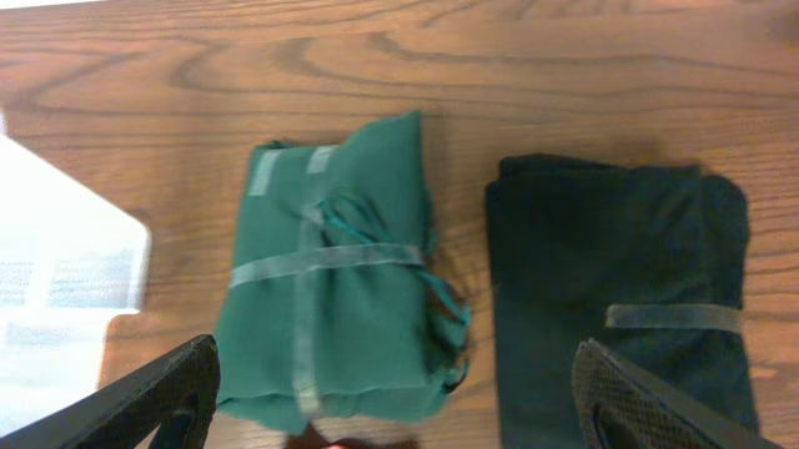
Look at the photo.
If a hook dragged the black garment at [612, 236] horizontally until it reached the nearer side edge of the picture, would it move left or right? Return JSON.
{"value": "right"}

For someone standing in front of the camera and facing it, is the black garment at [612, 236] to their left or right? Return JSON.
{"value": "left"}

